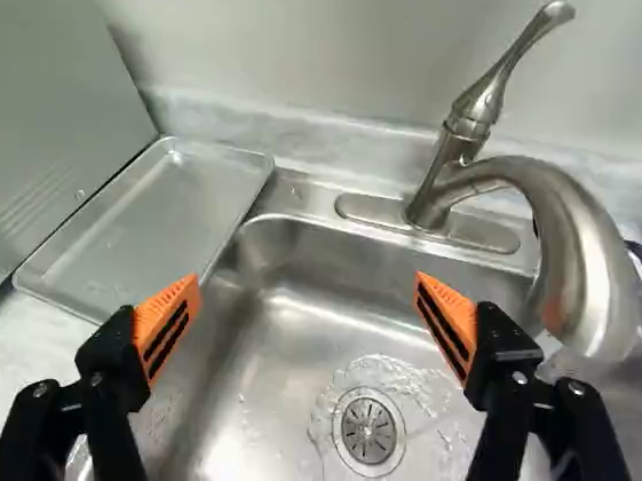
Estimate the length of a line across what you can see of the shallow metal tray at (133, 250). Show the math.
Actual size: about 32.5 cm
Opposite edges: (69, 309), (244, 151)
Apparent size = sqrt((244 - 69)^2 + (309 - 151)^2) = 236 px
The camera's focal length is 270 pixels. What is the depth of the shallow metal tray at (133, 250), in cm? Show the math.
Depth = focal length * actual size / apparent size = 270 * 32.5 / 236 = 37.2 cm
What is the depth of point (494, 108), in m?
0.26
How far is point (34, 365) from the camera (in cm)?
28.5
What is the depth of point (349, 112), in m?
0.42
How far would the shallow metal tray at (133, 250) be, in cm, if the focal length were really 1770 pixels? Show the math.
Depth = focal length * actual size / apparent size = 1770 * 32.5 / 236 = 243.8 cm
